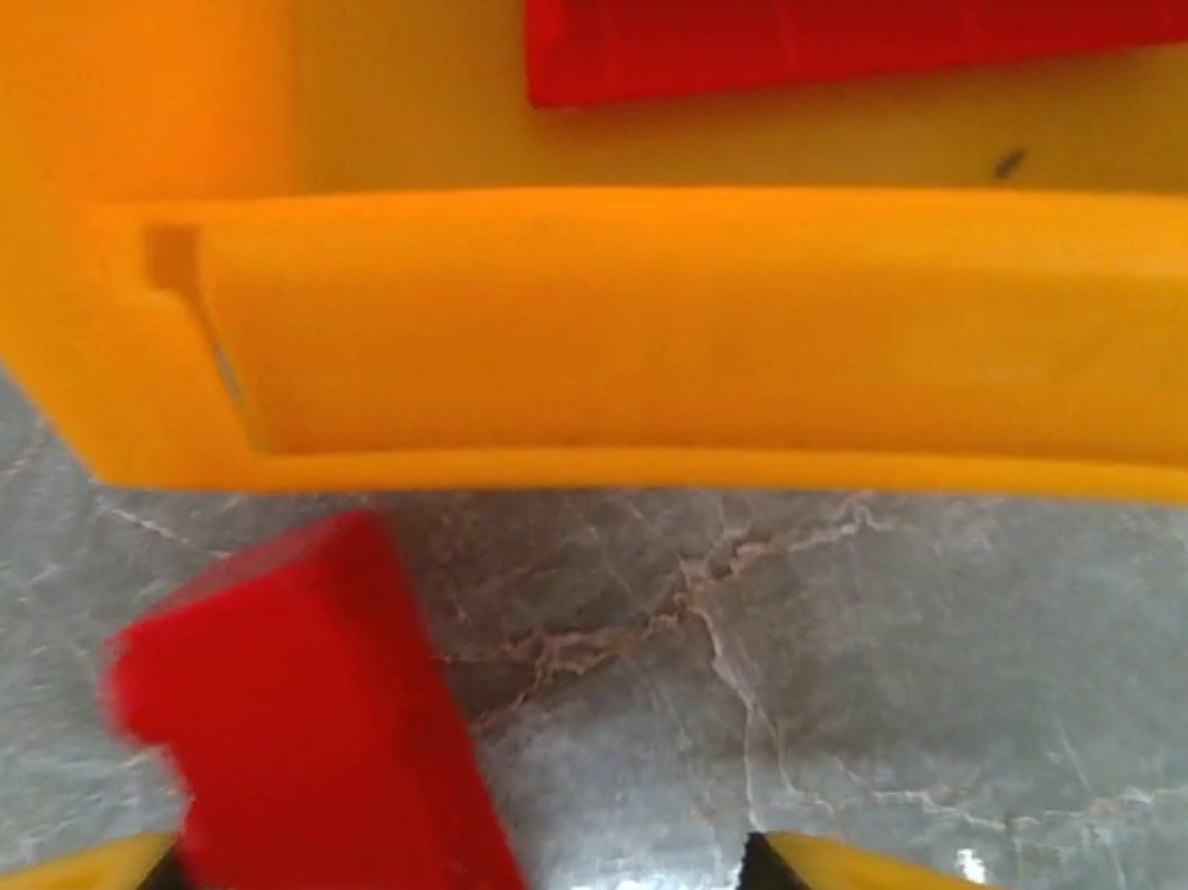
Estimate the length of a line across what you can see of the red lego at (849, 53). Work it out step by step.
True size ≈ 5.2 cm
Edges: (526, 53), (1084, 53)
Size in the image = 1084 - 526 = 558 px
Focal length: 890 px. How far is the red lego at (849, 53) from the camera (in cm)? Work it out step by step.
Distance from the camera = focal length * true size / size in the image = 890 * 5.2 / 558 = 8.3 cm
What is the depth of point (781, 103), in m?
0.091
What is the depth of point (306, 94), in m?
0.092
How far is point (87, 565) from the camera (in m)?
0.107
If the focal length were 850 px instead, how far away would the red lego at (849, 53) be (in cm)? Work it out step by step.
Distance from the camera = focal length * true size / size in the image = 850 * 5.2 / 558 = 7.9 cm
